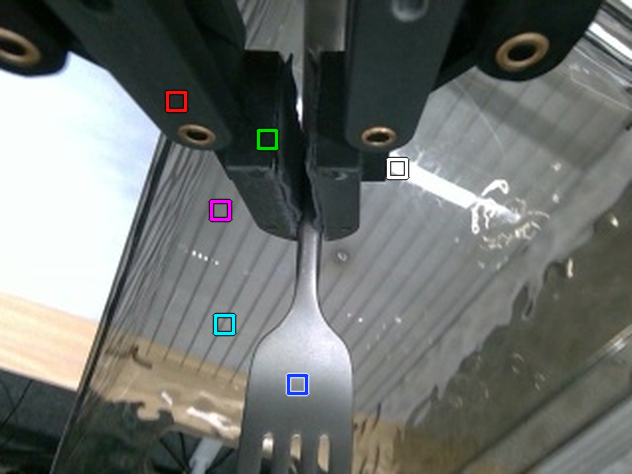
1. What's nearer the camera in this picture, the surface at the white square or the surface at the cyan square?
The surface at the white square
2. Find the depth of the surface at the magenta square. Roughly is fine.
0.20 metres
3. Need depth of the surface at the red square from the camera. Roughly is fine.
0.06 metres
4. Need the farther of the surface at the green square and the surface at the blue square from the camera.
The surface at the blue square
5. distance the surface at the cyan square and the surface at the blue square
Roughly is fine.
0.14 metres
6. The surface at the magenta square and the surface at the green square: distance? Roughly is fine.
0.13 metres
